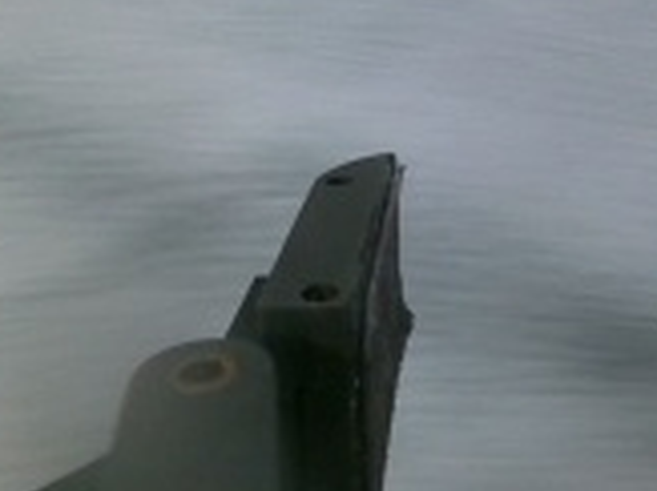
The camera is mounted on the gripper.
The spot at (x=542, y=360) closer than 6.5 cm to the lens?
no
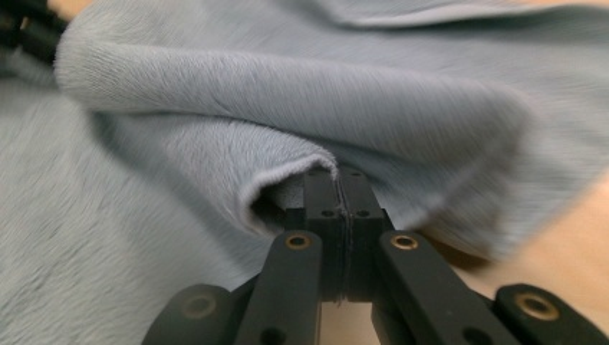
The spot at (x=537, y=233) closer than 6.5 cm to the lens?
no
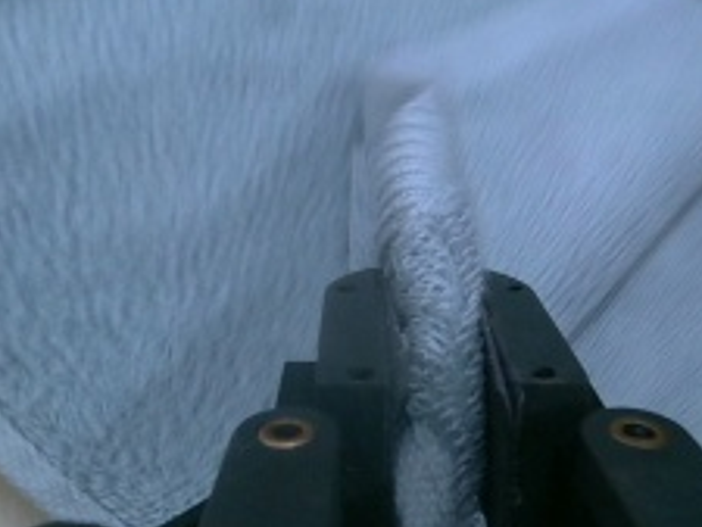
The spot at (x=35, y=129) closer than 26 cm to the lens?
yes
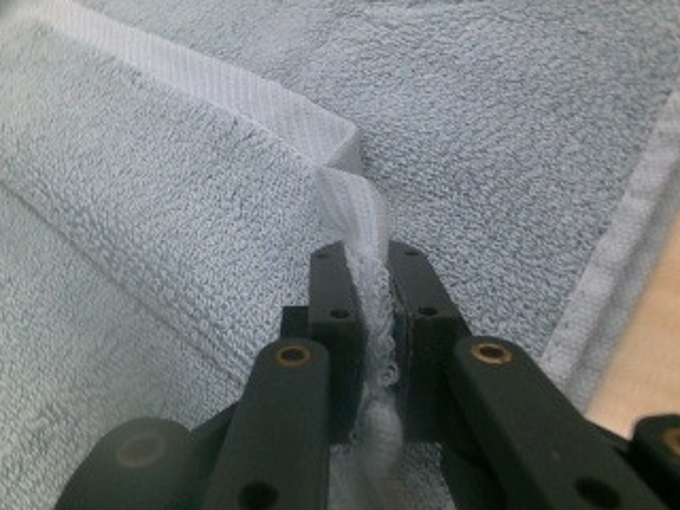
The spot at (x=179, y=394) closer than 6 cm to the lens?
no
